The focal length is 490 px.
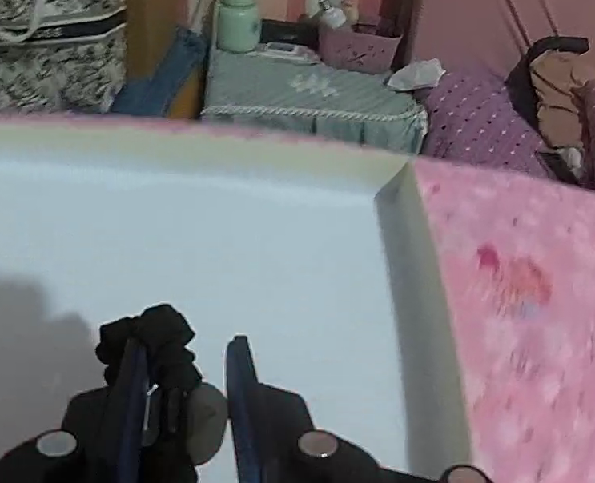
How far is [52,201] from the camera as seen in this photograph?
0.29 metres

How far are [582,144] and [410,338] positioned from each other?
0.91m

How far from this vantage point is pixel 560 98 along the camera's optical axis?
3.262ft

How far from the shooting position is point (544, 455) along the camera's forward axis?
229mm

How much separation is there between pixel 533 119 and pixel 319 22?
0.56 metres

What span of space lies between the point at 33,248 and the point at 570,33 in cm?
126.9

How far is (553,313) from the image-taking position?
289 mm

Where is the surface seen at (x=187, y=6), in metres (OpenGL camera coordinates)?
(-0.253, 0.590, -1.116)

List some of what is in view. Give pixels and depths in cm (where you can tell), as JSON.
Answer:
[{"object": "pink floral bedspread", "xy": [584, 338], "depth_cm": 27.8}, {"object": "black beaded bracelet", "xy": [163, 338]}]

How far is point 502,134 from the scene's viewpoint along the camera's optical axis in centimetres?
93.4

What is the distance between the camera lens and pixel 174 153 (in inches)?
12.19

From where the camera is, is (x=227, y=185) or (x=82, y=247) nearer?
(x=82, y=247)

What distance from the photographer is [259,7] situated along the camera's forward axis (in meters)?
1.12

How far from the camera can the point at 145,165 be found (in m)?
0.31

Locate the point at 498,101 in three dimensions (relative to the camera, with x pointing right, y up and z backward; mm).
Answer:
(468, 302, -1023)

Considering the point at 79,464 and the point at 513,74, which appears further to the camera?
the point at 513,74

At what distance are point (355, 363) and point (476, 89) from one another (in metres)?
0.96

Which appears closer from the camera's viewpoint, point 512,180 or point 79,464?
point 79,464
